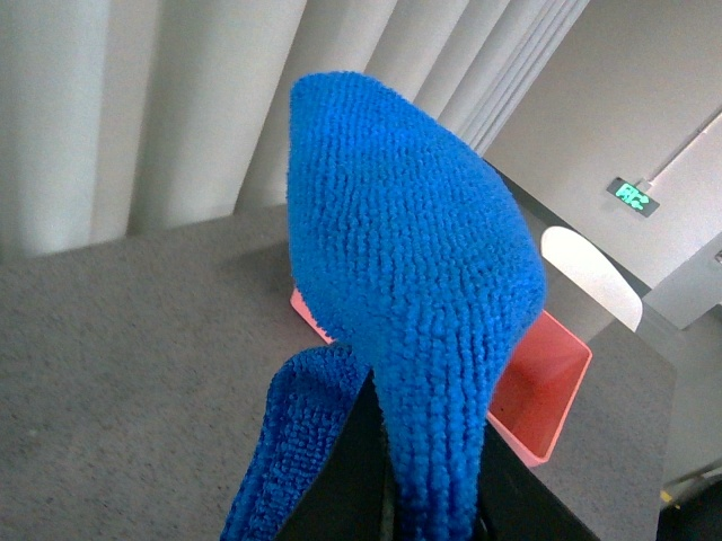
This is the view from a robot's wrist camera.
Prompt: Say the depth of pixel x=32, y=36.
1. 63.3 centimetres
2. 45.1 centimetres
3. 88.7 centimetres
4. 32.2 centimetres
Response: 4

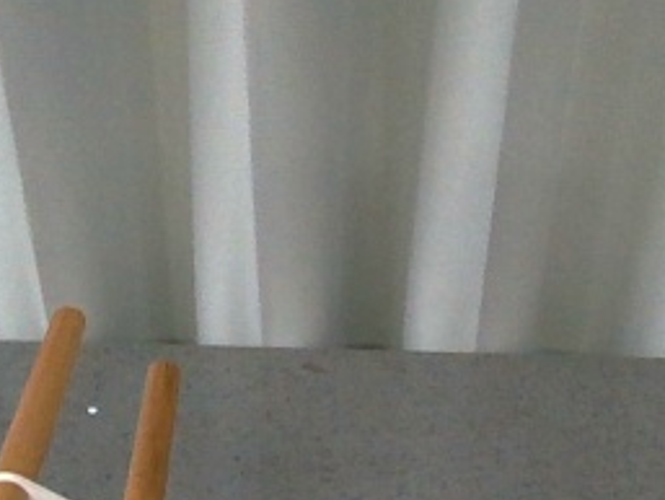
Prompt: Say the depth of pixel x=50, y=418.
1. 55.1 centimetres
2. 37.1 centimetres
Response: 2

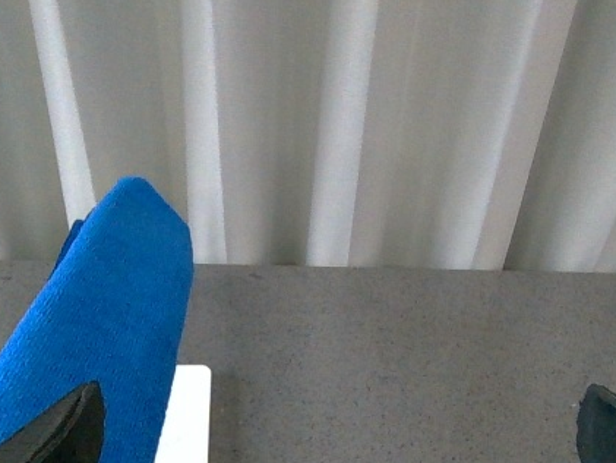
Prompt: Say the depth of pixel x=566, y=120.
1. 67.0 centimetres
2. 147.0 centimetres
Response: 1

